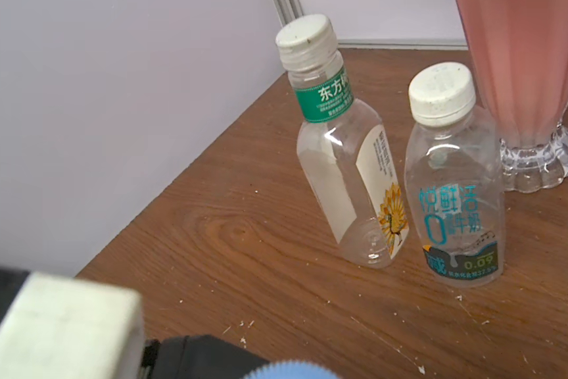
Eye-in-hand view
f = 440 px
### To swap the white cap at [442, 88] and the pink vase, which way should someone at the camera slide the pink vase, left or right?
Left

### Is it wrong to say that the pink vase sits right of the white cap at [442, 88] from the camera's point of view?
No

